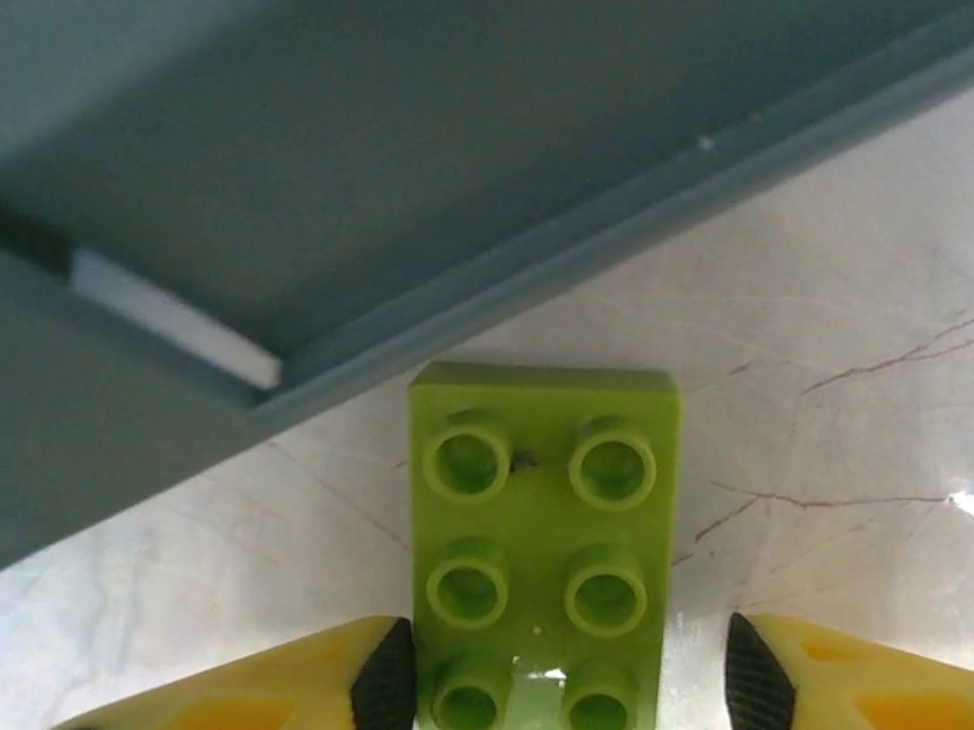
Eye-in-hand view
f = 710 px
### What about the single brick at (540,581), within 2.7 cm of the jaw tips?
Yes

